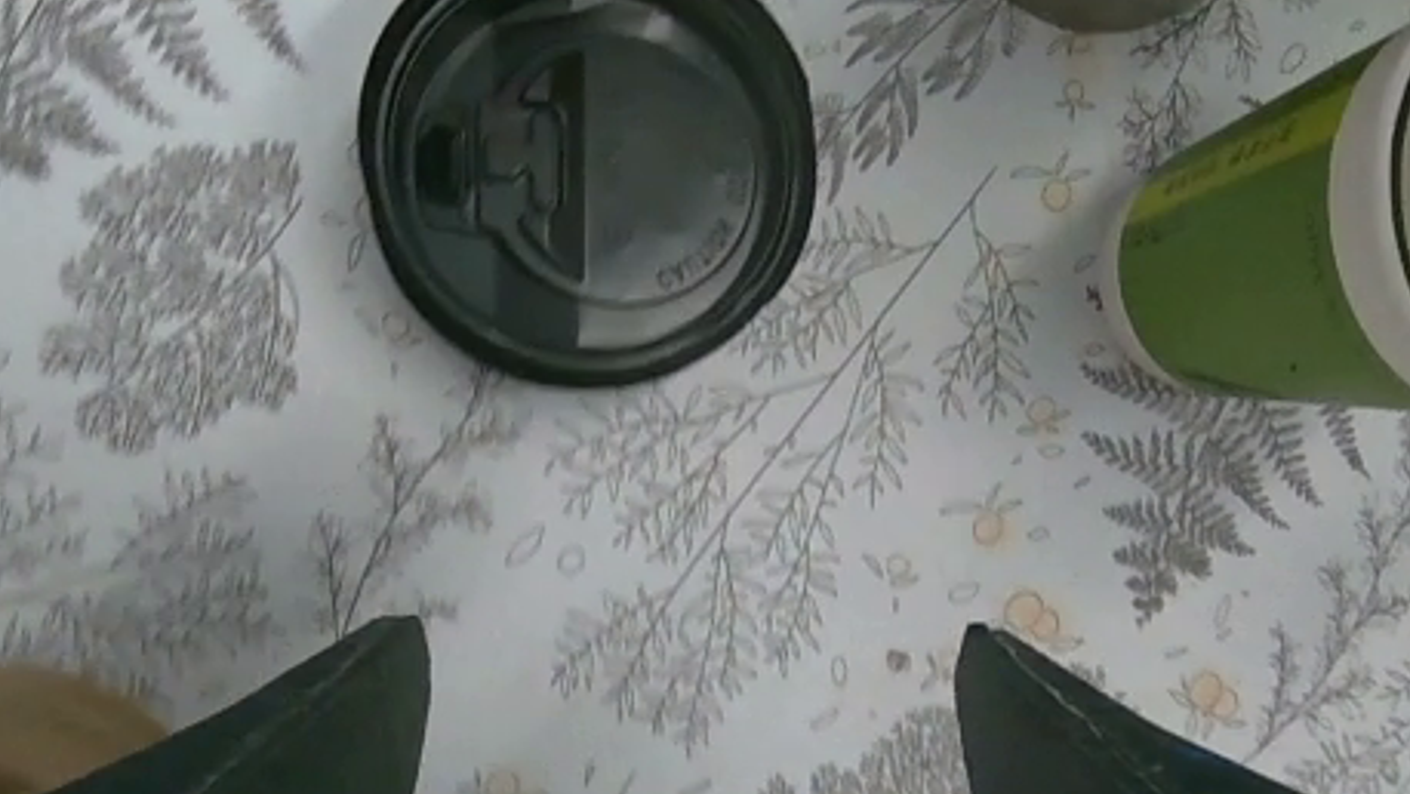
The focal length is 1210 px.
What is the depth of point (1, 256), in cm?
25.3
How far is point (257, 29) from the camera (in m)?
0.264
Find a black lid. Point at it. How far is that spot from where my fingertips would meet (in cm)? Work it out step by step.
Where the fingertips would meet: pixel (691, 653), depth ≈ 14.9 cm
Black lid: pixel (586, 133), depth ≈ 25.3 cm
Ahead = object depth - fingertip depth = 25.3 - 14.9 = 10.4 cm
Right of the fingertips ≈ -2.3 cm
Down from the fingertips ≈ -9.6 cm
Straight-line distance = √(ahead² + right² + down²) = √(10.4² + (-2.3)² + (-9.6)²) = 14.3 cm
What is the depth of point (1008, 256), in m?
0.310
